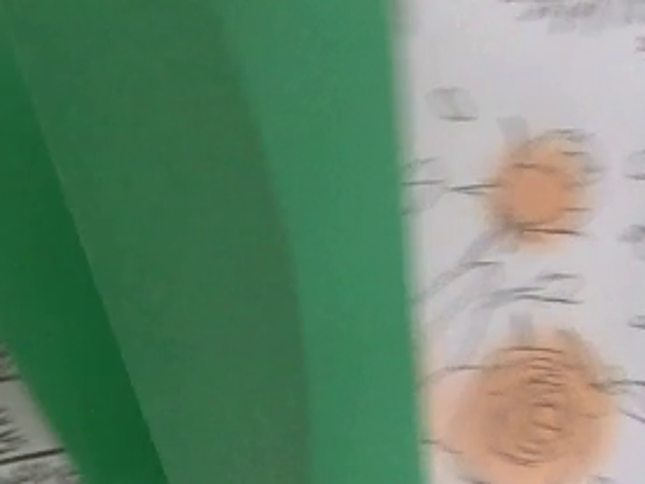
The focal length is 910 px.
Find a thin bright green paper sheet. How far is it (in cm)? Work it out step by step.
Pixel: (150, 134)
Edge pixels: (6, 342), (394, 115)
Size in pixels = √((394 - 6)² + (342 - 115)²) = 450 px
Physical size ≈ 6.8 cm
Depth = focal length × physical size / size in pixels = 910 × 6.8 / 450 = 13.8 cm
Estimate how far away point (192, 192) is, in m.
0.13
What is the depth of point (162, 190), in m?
0.13
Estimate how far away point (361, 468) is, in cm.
14.7
